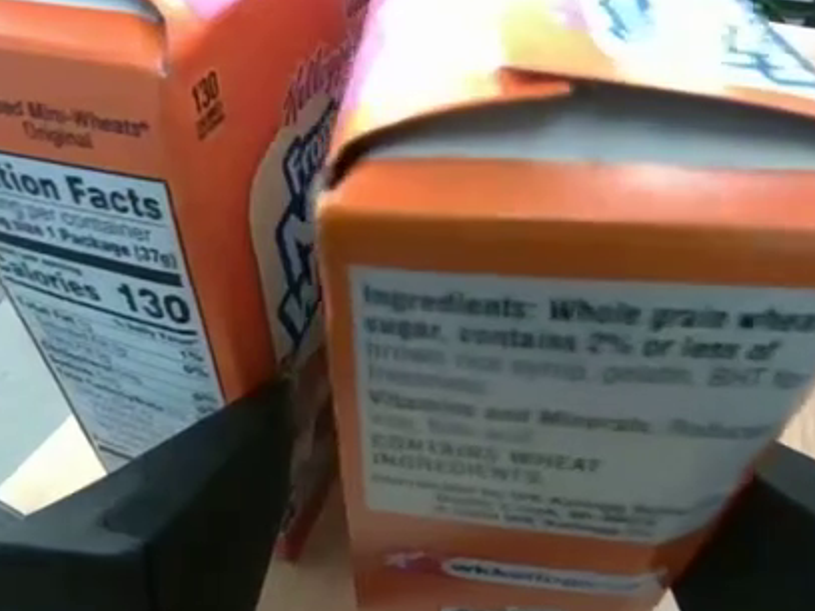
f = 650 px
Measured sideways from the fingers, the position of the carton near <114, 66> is four centimetres to the left.
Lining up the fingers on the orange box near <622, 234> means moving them zero centimetres to the right and four centimetres up.
